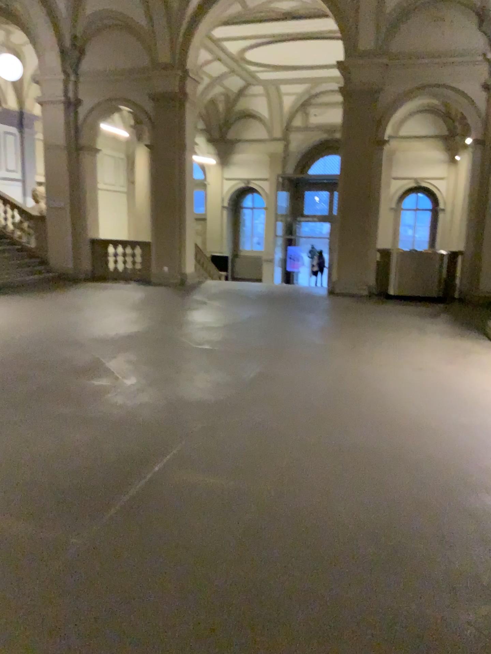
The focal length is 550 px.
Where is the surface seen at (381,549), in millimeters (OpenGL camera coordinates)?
(658, -1106, -2631)

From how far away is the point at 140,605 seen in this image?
2.20 metres

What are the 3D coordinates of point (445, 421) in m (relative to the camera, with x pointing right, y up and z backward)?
(1.59, -0.81, -4.34)

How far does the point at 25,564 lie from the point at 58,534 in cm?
26

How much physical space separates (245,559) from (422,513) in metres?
1.06

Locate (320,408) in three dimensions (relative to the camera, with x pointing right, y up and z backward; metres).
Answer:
(0.63, -0.74, -4.55)

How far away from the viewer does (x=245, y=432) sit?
13.3ft

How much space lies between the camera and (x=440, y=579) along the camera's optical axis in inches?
95.0

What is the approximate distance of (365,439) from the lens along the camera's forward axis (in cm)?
396

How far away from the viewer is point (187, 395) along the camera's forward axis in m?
4.78

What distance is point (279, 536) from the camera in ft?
8.91

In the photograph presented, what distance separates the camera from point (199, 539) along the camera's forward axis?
105 inches

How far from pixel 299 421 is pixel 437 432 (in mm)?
1042

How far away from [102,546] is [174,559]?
0.36 meters

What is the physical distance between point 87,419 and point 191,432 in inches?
33.2

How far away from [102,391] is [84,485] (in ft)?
5.68

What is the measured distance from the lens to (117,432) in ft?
13.0

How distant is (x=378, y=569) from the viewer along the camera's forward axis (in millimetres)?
2475
